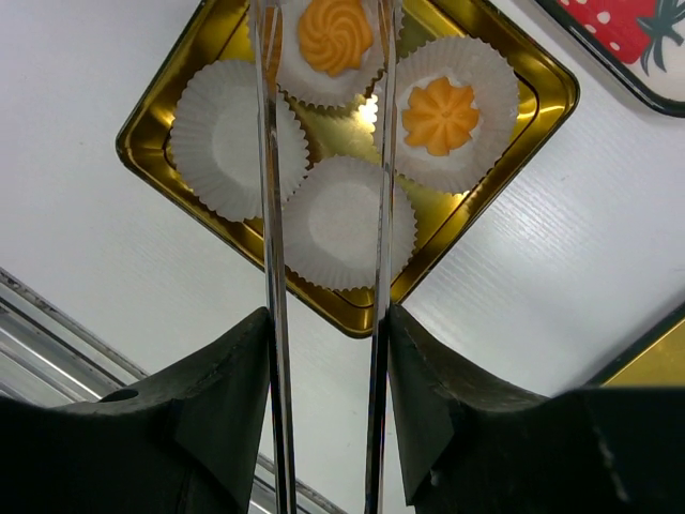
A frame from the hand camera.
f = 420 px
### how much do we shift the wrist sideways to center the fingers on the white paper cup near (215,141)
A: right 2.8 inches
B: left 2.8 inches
B: left 2.8 inches

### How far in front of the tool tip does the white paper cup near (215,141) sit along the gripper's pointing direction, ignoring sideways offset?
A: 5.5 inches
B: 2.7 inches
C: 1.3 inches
A: 5.5 inches

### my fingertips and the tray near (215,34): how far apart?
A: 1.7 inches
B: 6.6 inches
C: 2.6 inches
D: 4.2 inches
B: 6.6 inches

